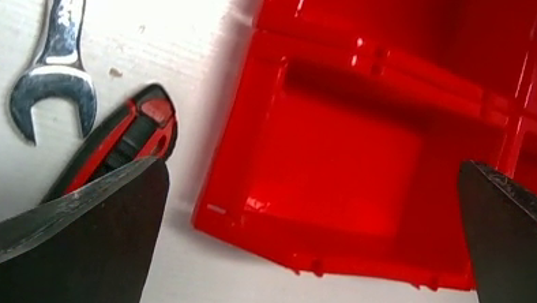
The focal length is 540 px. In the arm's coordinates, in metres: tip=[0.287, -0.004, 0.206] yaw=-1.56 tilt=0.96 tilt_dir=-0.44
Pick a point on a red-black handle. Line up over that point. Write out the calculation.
Red-black handle: at (138, 130)
Spot straight below the gripper: (155, 127)
Offset right in the image ≈ -0.009 m
Offset up in the image ≈ -0.002 m
Image right, in the arm's axes = (cos(yaw), sin(yaw)) = (cos(-1.56), sin(-1.56)) = (0.011, -1.000)
Image up, in the arm's axes = (-sin(yaw), cos(yaw)) = (1.000, 0.011)
Move = offset right × image right + offset up × image up = -0.009 × (0.011, -1.000) + (-0.002) × (1.000, 0.011) = (-0.002, 0.009) m
Goal = tip + move = (0.287, -0.004) + (-0.002, 0.009) = (0.285, 0.005) m
Distance to move = √((-0.002)² + 0.009²) = 0.009 m
Lined up already (within 0.02 m)? 0.009 < 0.02, so yes
